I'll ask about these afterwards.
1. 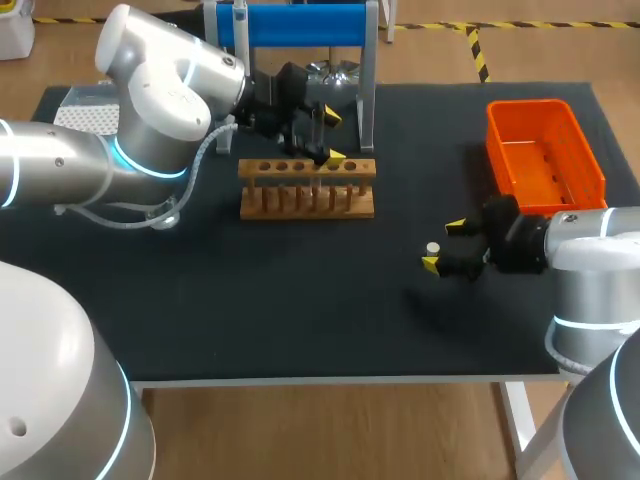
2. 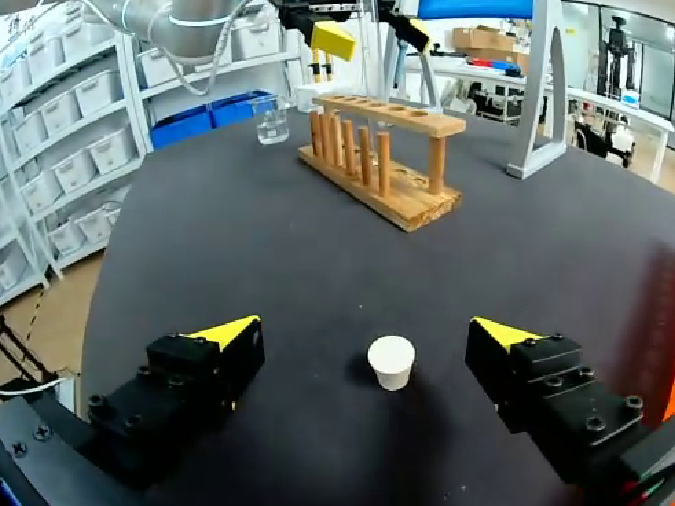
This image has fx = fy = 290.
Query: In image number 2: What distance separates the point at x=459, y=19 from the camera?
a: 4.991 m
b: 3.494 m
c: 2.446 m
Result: c: 2.446 m
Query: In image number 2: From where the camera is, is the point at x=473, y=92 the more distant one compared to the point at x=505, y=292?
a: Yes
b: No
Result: a: Yes
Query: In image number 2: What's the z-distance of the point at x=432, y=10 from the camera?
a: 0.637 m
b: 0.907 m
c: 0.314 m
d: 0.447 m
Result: c: 0.314 m
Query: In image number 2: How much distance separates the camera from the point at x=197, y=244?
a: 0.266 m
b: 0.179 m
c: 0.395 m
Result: a: 0.266 m
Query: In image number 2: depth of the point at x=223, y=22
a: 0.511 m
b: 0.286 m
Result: b: 0.286 m
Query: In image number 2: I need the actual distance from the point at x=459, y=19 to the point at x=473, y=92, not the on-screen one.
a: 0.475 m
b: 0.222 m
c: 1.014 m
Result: c: 1.014 m
